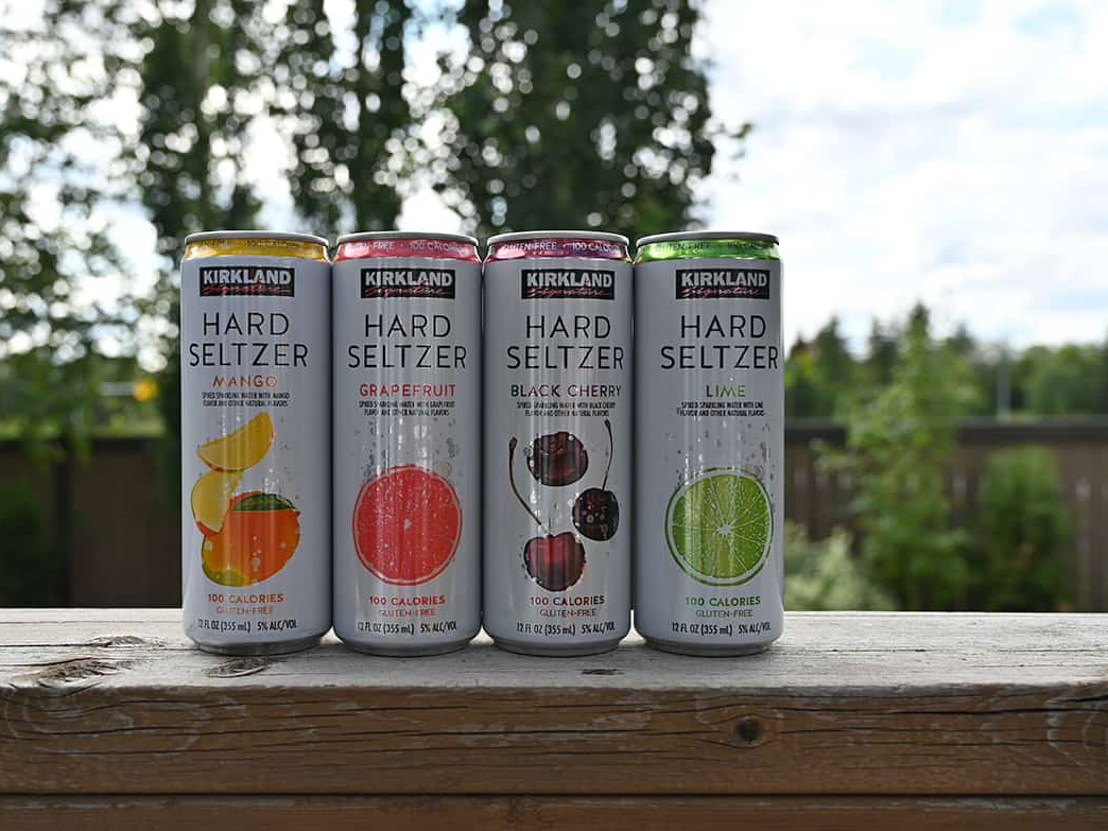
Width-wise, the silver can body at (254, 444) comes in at six centimetres.
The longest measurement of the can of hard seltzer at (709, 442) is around sixteen centimetres.
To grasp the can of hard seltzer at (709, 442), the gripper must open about five centimetres.
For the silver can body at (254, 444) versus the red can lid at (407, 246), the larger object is the silver can body.
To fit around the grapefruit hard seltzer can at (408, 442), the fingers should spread five centimetres.
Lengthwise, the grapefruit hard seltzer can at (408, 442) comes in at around sixteen centimetres.
